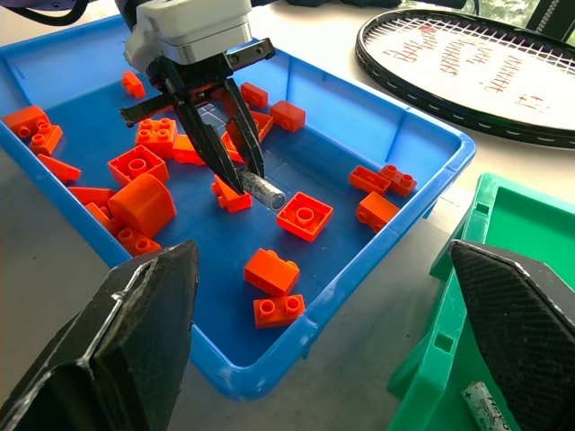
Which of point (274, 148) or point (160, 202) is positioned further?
point (274, 148)

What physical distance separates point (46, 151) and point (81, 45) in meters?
0.114

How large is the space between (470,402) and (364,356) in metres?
0.059

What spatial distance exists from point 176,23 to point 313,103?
184 mm

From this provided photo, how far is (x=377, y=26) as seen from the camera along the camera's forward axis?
49.6 cm

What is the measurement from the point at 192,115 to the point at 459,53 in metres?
0.412

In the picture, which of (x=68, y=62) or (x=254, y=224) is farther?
(x=68, y=62)

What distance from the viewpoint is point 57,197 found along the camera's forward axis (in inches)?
7.76

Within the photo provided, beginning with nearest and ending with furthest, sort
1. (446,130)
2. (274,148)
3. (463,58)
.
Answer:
(446,130), (274,148), (463,58)

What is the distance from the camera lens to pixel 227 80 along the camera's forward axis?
230mm

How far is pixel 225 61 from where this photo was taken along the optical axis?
0.218 m

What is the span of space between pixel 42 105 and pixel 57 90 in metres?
0.020

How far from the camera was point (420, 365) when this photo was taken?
5.52 inches

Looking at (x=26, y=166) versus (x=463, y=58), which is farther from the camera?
(x=463, y=58)

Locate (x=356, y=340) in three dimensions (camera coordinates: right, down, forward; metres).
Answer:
(0.044, 0.076, 0.216)

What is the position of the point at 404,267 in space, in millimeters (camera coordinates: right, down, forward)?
(85, 36, 251)

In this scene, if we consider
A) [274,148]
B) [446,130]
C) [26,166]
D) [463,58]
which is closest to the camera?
[26,166]

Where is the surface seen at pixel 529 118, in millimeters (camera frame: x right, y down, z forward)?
(271, -110, 389)

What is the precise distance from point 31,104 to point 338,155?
28.1cm

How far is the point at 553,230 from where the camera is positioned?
0.207 metres

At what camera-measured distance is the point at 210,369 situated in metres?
0.143

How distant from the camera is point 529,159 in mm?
353

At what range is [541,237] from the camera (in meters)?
0.213
